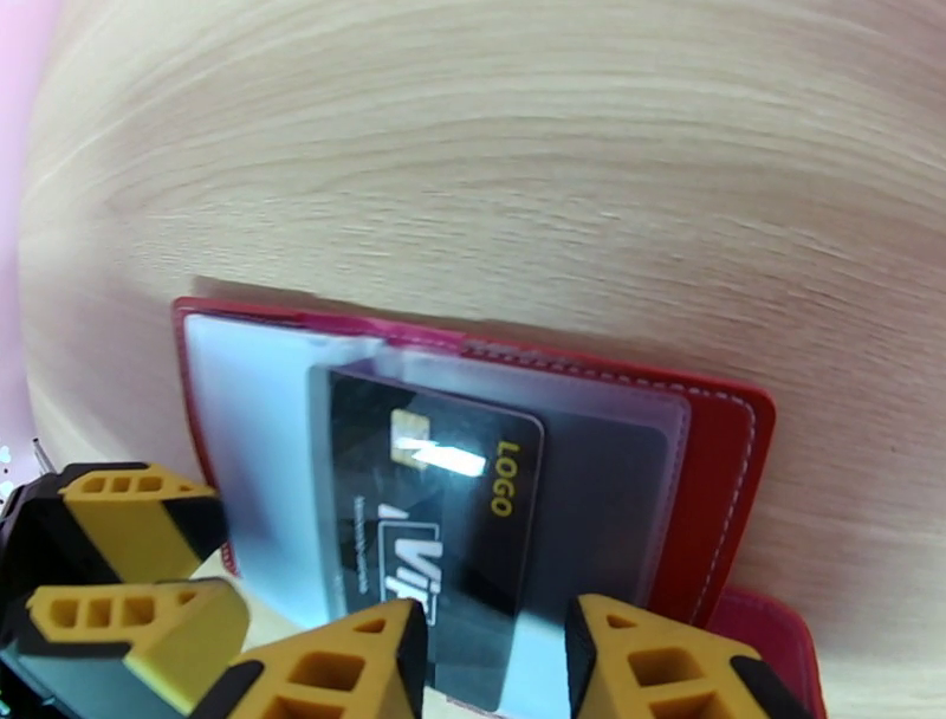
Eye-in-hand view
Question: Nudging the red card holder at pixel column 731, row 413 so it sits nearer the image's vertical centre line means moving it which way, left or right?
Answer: Left

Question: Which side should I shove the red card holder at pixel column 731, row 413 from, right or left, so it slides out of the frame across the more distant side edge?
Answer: Right

